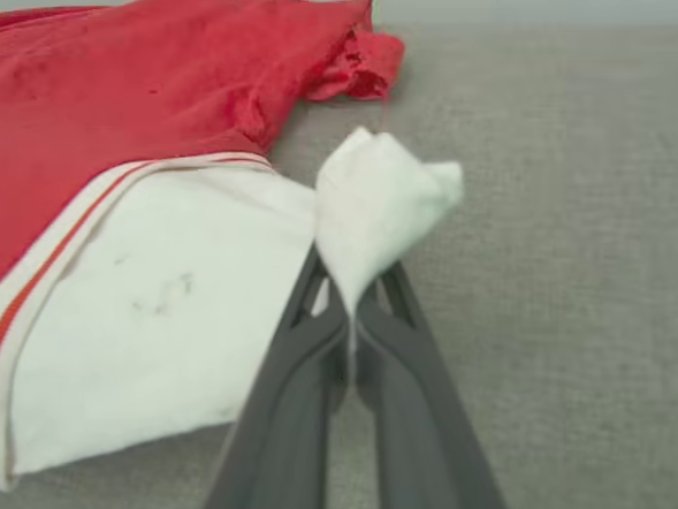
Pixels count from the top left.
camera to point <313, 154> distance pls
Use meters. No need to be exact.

0.26 m

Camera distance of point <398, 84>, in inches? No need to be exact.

12 in

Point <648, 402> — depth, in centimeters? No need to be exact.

18 cm

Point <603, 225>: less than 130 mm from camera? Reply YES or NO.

NO

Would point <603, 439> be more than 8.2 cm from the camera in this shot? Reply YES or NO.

YES

